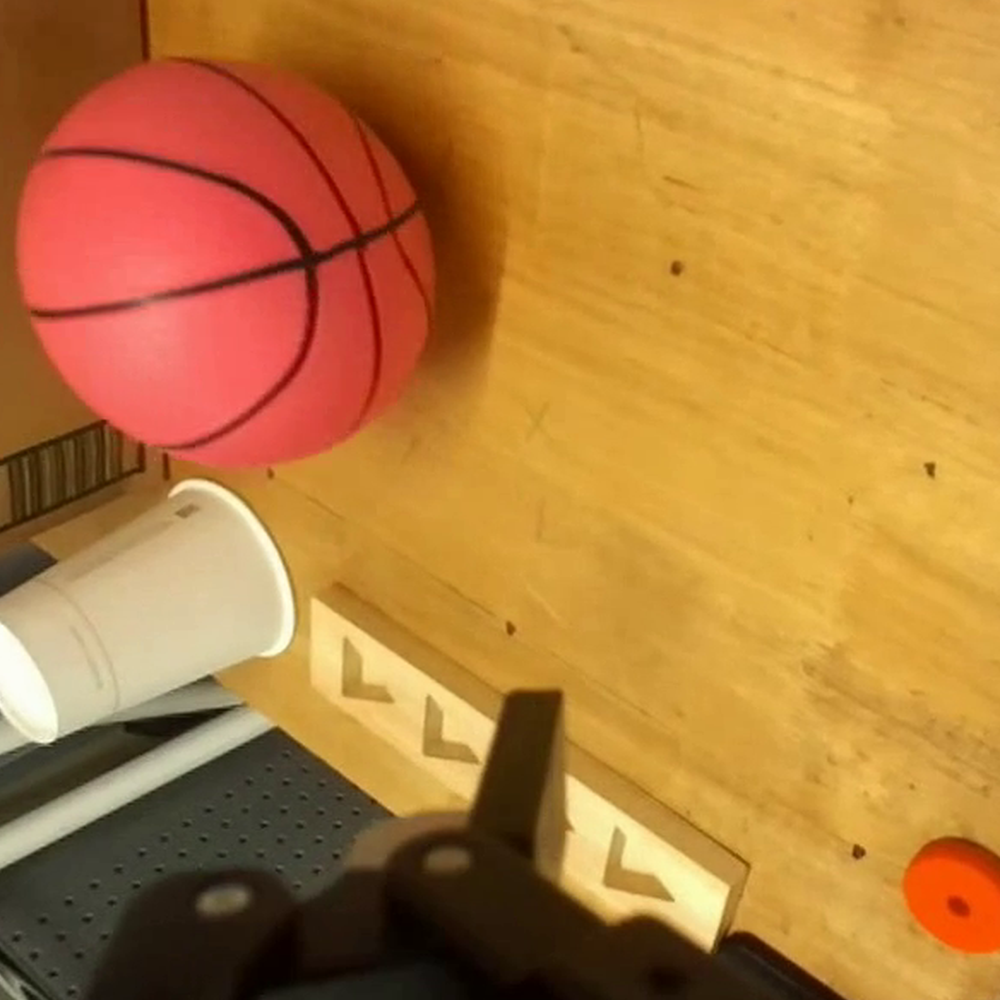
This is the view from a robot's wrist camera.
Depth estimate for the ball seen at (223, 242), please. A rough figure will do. Depth: 33 cm.
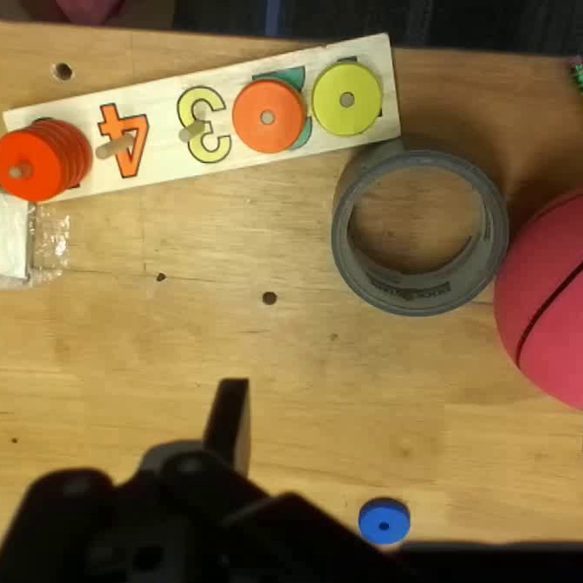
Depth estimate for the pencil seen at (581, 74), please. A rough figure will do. Depth: 33 cm.
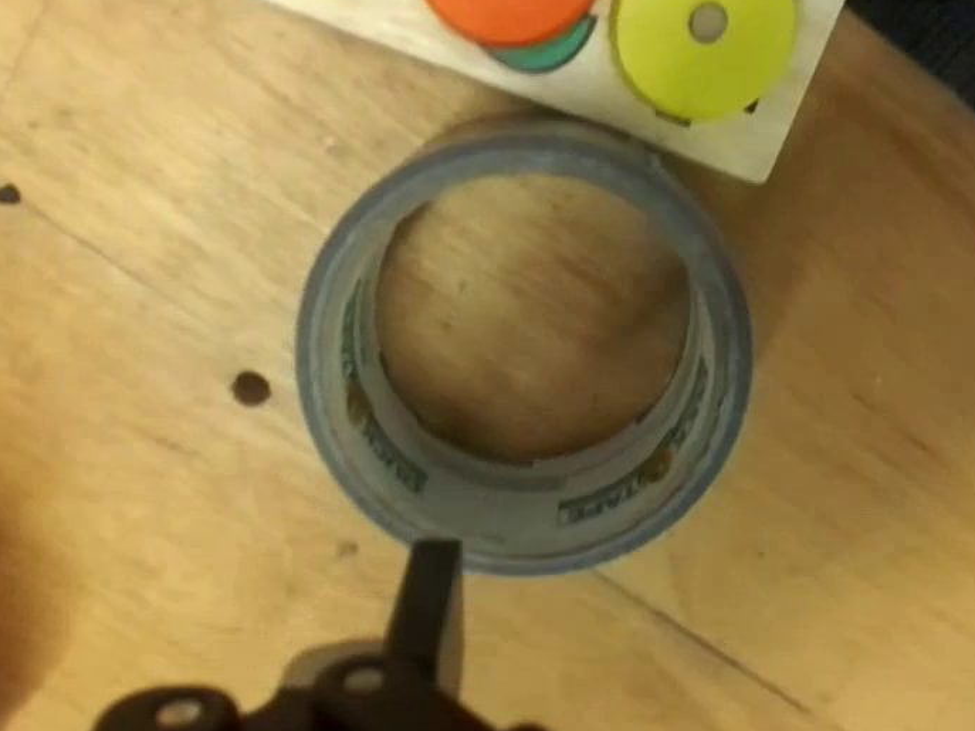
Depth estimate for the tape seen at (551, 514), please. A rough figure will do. Depth: 23 cm.
